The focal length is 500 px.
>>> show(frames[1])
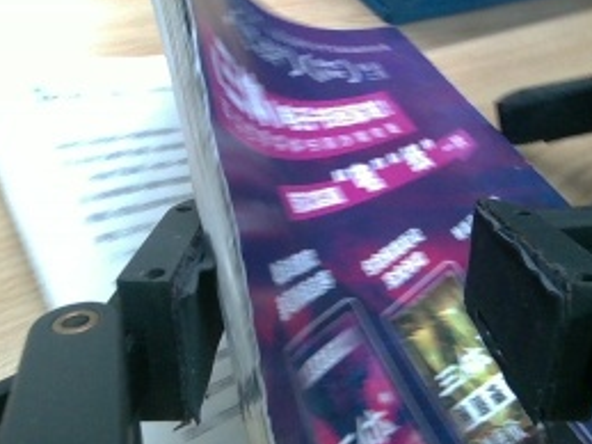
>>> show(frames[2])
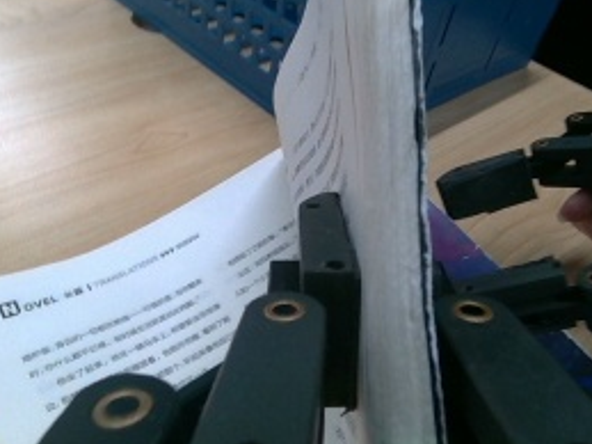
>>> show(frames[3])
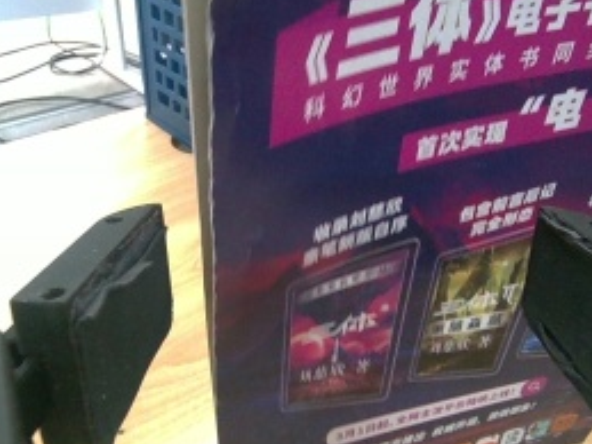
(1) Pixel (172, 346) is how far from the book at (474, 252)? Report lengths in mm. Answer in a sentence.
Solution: The book at (474, 252) and pixel (172, 346) sit about 186mm from each other.
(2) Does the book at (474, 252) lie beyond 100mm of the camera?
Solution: Yes
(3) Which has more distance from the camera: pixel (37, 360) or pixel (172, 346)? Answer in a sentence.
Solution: For pixel (172, 346) versus pixel (37, 360), the deeper object is pixel (172, 346).
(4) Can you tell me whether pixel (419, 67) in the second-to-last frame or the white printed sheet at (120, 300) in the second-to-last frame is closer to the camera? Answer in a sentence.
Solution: For pixel (419, 67) in the second-to-last frame versus the white printed sheet at (120, 300) in the second-to-last frame, closer to the camera is pixel (419, 67) in the second-to-last frame.
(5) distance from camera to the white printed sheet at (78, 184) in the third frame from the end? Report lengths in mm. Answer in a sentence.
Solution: Relative to the camera, the white printed sheet at (78, 184) in the third frame from the end sits at a depth of 152mm.
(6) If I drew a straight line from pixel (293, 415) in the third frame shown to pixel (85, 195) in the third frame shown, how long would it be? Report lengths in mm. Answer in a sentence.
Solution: Pixel (85, 195) in the third frame shown lies at a distance from pixel (293, 415) in the third frame shown of about 278mm.
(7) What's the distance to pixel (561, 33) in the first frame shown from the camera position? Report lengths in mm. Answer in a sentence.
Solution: The range from the camera to pixel (561, 33) in the first frame shown is 318mm.
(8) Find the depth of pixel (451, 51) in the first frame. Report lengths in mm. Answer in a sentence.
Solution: The distance between the lens and pixel (451, 51) in the first frame is 263mm.
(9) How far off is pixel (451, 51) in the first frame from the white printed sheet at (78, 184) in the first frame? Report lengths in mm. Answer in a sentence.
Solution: The distance of the white printed sheet at (78, 184) in the first frame from pixel (451, 51) in the first frame is about 201mm.
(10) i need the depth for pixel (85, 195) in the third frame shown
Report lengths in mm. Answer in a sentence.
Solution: The camera depth at pixel (85, 195) in the third frame shown is 373mm.
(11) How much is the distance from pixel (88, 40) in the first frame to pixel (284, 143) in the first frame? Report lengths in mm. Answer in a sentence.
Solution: The real-world distance between pixel (88, 40) in the first frame and pixel (284, 143) in the first frame is approximately 86mm.
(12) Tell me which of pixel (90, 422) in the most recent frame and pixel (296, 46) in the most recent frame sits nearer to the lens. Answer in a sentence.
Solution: Of pixel (90, 422) in the most recent frame and pixel (296, 46) in the most recent frame, the camera is closer to pixel (90, 422) in the most recent frame.
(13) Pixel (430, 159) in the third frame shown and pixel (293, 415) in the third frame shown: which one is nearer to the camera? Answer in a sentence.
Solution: Of the two, pixel (430, 159) in the third frame shown and pixel (293, 415) in the third frame shown, the one nearest the camera is pixel (430, 159) in the third frame shown.
